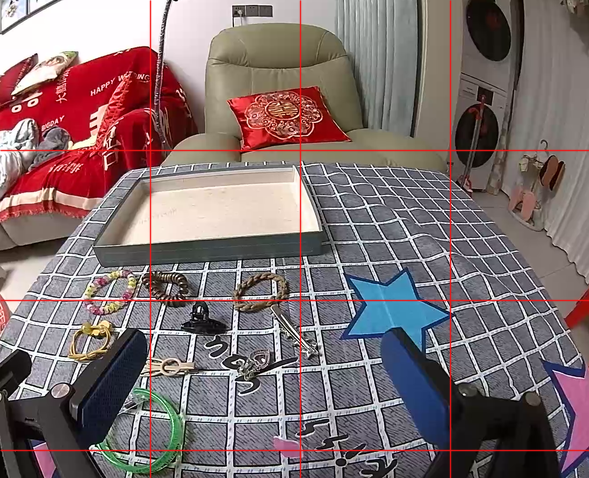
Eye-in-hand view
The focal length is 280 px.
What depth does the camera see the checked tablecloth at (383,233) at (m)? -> I'd say 0.388 m.
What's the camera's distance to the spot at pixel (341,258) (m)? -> Roughly 0.337 m from the viewpoint.
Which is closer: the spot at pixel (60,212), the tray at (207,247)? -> Looks like the tray at (207,247).
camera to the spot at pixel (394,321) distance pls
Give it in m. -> Around 0.262 m.
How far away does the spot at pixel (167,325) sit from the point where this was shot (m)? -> I'd estimate 0.243 m.
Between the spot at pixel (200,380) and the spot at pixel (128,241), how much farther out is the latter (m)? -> It's 0.143 m farther away.
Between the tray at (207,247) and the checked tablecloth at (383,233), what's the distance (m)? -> Around 0.242 m.
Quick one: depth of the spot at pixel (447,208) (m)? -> Approximately 0.463 m.
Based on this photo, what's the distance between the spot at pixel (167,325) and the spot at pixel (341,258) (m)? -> It comes to 0.214 m.
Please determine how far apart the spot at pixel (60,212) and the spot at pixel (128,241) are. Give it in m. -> About 0.937 m, straight-line.
